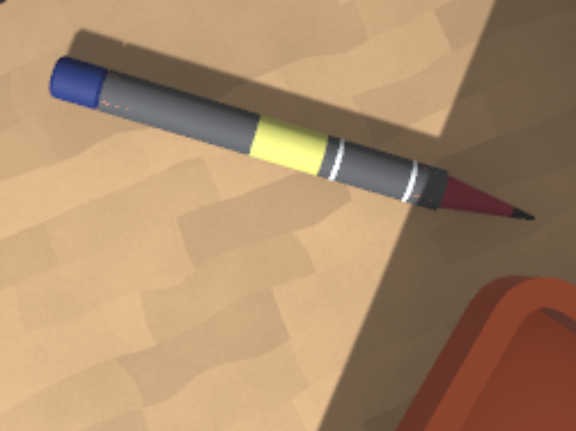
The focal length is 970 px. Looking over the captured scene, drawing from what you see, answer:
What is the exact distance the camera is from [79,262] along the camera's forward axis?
231 mm

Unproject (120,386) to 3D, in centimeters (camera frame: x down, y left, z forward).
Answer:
(4.0, 3.9, 23.1)

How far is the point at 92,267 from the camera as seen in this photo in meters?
0.231

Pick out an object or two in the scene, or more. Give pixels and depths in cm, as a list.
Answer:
- pen (269, 138): 22.6 cm

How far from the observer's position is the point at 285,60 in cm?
23.8

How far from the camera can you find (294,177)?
0.777ft

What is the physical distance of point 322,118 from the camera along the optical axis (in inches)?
9.38

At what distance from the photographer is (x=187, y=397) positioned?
23.2cm

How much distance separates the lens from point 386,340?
23.8 cm

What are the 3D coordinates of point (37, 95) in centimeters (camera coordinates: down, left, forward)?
(-2.9, 6.0, 23.2)

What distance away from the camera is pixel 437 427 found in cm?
21.7
